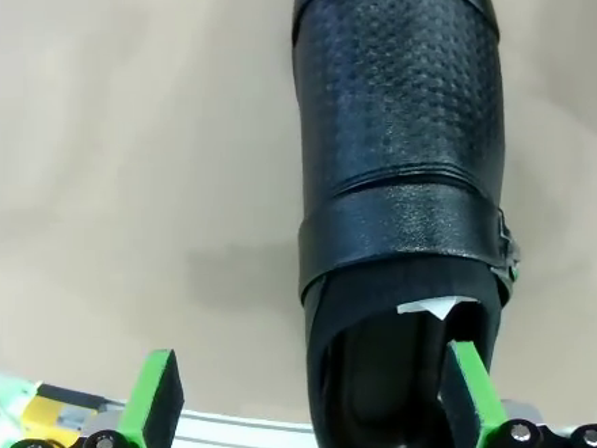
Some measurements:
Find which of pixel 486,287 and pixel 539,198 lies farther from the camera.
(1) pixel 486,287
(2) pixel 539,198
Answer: (2) pixel 539,198
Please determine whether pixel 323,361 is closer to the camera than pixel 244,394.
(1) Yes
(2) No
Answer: (1) Yes
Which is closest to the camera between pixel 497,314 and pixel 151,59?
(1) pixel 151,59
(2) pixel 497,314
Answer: (2) pixel 497,314
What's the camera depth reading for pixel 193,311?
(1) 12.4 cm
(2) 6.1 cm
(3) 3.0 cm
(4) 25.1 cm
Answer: (4) 25.1 cm
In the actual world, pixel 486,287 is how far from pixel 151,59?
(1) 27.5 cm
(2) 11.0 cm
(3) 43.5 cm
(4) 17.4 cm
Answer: (4) 17.4 cm
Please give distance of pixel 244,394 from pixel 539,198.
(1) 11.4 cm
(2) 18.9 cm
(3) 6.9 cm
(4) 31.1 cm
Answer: (2) 18.9 cm
